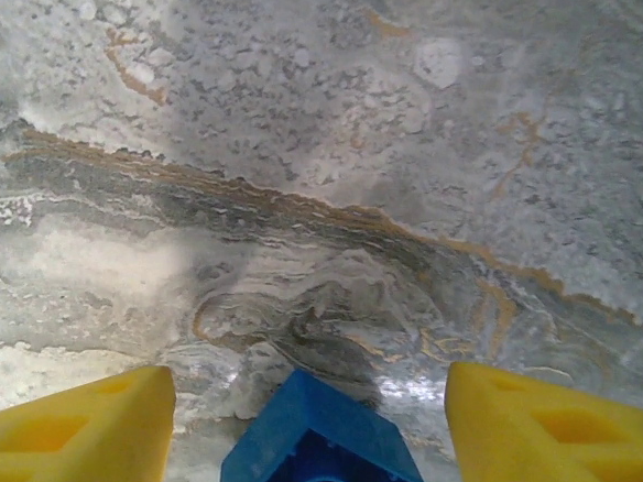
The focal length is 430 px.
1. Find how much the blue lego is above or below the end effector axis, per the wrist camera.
Down by 0.5 cm
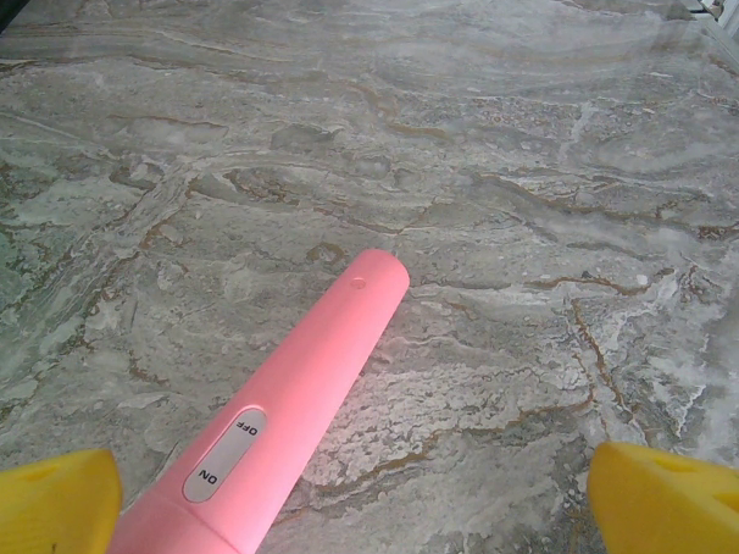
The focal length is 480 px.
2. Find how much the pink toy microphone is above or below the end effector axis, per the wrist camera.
Down by 1.1 cm
